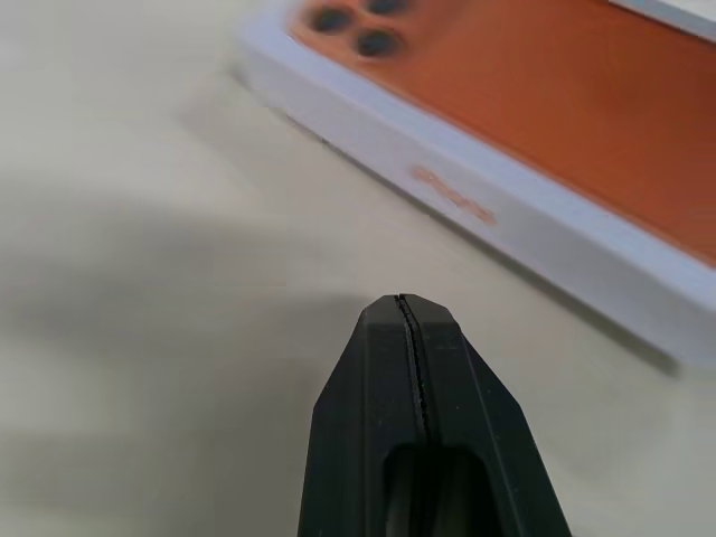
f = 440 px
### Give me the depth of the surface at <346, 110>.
10.5 centimeters

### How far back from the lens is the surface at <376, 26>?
10.9 centimeters

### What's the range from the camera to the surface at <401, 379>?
6.5 centimeters

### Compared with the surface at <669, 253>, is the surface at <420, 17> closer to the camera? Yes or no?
no

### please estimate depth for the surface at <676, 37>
10.8 centimeters

